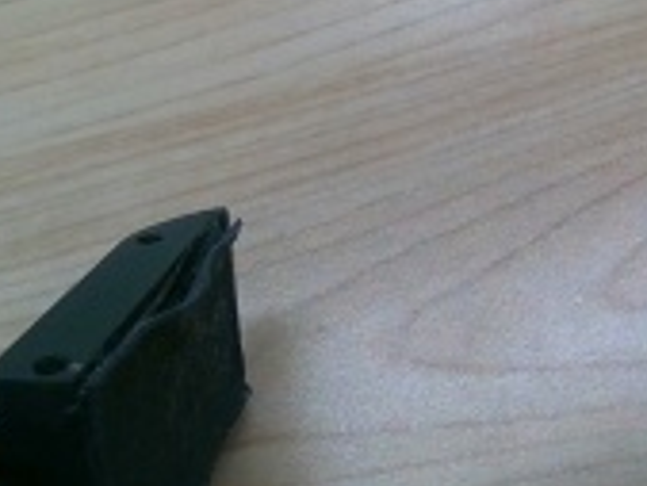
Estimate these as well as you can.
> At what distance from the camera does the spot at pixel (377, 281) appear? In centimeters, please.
11.6 cm
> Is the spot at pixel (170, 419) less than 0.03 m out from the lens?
no
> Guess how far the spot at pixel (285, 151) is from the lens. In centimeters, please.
12.8 cm
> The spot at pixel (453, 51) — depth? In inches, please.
5.2 in
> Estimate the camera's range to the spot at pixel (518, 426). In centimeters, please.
10.3 cm
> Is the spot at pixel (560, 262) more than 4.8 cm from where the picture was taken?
yes
